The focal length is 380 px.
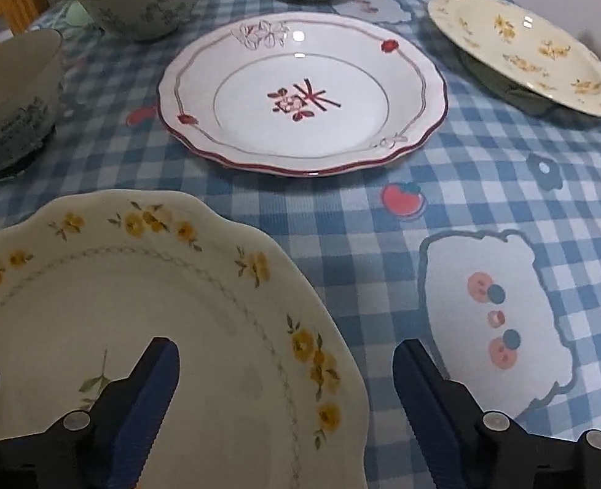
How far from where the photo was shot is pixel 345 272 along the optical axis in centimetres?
17.5

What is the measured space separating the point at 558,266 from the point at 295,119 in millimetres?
178

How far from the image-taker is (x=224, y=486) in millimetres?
117

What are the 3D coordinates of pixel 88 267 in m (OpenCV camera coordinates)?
(-0.099, 0.011, 0.158)

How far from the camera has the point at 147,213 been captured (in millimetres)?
156

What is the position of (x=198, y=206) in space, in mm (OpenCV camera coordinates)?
(-42, -15, 151)

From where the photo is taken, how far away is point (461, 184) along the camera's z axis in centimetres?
20.3

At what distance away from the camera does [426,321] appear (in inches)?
6.40

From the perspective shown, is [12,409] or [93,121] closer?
[12,409]

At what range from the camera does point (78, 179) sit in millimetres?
209

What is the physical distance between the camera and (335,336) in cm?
12.3

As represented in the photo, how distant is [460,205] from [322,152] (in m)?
0.083

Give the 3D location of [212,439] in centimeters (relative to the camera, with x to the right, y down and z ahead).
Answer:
(-3.3, 7.4, 12.7)

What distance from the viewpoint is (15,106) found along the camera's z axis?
0.519 feet

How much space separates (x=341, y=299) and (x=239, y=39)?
20.1cm

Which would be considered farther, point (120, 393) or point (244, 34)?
point (244, 34)

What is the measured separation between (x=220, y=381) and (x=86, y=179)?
156 millimetres

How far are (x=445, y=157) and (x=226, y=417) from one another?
18.6 cm

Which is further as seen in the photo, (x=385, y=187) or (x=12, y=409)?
(x=385, y=187)

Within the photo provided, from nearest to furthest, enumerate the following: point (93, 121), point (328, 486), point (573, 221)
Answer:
point (328, 486) < point (573, 221) < point (93, 121)

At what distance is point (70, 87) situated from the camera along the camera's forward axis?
26.7 cm

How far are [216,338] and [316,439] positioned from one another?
0.057 meters

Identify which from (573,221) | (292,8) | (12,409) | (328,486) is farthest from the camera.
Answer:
(292,8)
